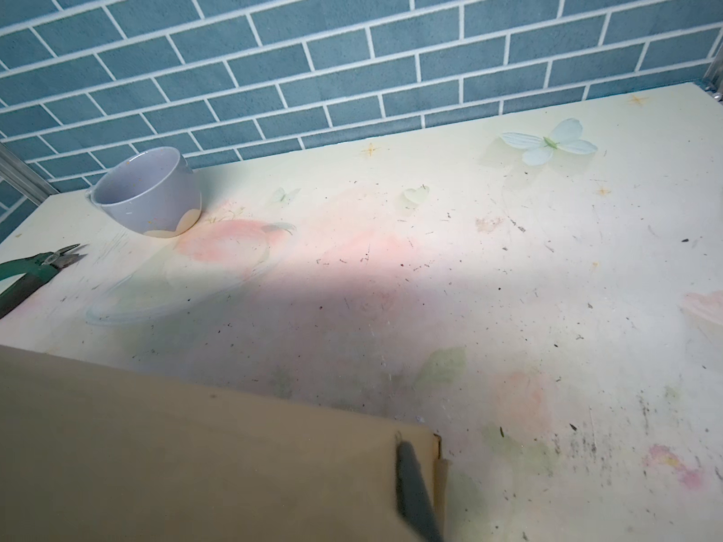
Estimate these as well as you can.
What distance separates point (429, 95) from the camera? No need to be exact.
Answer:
approx. 49 cm
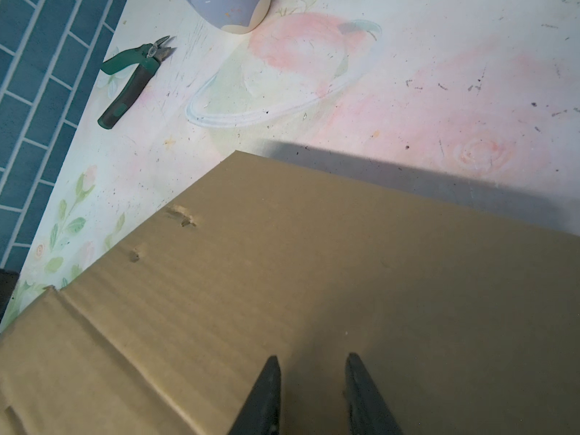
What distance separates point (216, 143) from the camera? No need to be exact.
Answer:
approx. 33 cm
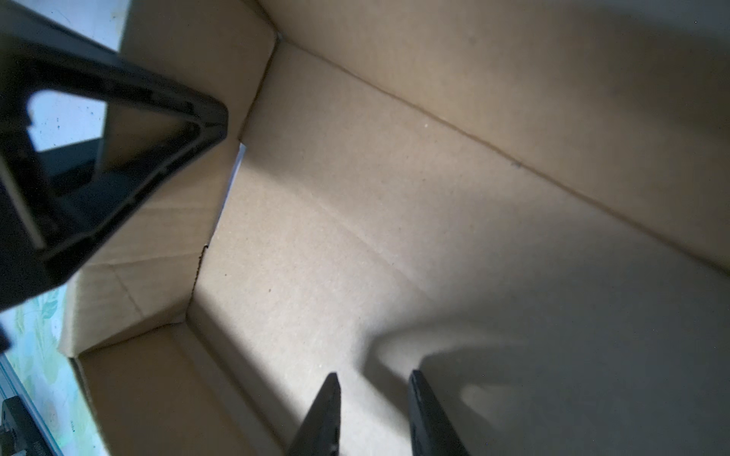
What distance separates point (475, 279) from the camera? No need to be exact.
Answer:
approx. 9 cm
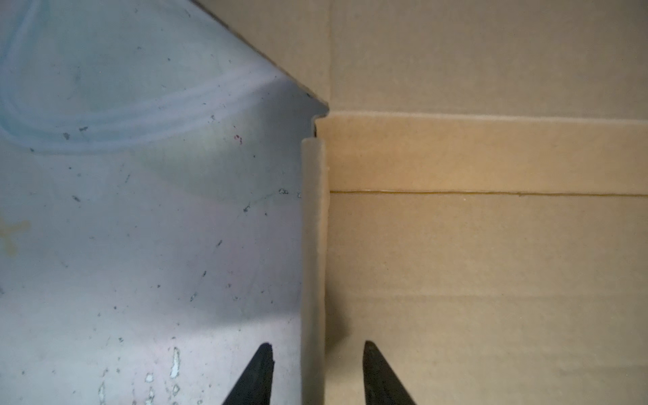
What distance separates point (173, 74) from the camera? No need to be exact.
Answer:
approx. 12 cm
